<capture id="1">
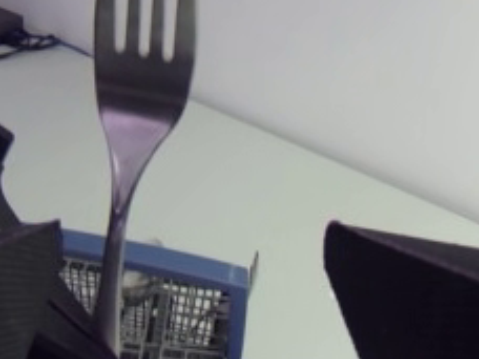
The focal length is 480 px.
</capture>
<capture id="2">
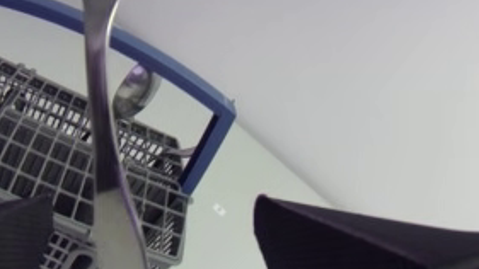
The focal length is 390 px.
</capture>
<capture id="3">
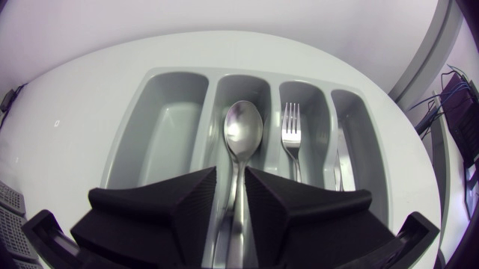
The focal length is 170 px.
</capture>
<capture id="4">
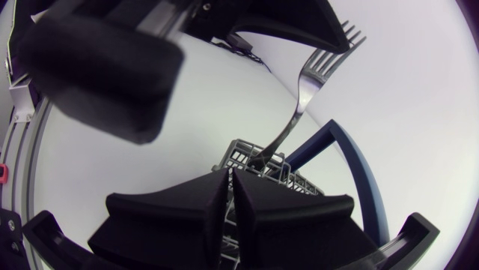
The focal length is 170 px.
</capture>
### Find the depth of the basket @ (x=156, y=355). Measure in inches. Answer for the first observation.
Estimated at 12.4 in.

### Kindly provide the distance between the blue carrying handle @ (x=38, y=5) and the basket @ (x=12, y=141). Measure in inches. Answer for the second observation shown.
The distance is about 3.8 in.

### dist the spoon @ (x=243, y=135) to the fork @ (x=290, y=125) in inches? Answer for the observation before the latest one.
Estimated: 2.6 in.

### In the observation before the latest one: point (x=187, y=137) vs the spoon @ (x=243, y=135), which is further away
Probably point (x=187, y=137).

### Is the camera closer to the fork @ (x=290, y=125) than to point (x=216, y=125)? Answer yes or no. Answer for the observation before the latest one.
No

